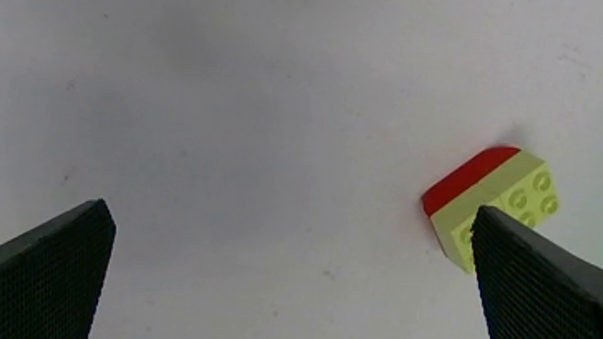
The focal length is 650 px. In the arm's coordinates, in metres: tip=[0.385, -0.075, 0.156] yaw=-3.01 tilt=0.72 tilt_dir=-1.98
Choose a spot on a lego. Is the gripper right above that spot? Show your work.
Lego: pixel (507, 180)
Where the gripper would land: (163, 88)
Offset right in the picture ≈ 0.165 m
Offset up in the picture ≈ -0.054 m
Picture right, in the arm's axes = (cos(yaw), sin(yaw)) = (cos(-3.01), sin(-3.01)) = (-0.991, -0.131)
Picture up, in the arm's axes = (-sin(yaw), cos(yaw)) = (0.131, -0.991)
Move = offset right * picture right + offset up * picture up = 0.165 * (-0.991, -0.131) + (-0.054) * (0.131, -0.991) = (-0.171, 0.032) m
Goal = tip + move = (0.385, -0.075) + (-0.171, 0.032) = (0.214, -0.043) m
Distance to move = sqrt((-0.171)^2 + 0.032^2) = 0.174 m
Lined up (within 0.02 m)? 0.174 >= 0.02, so no
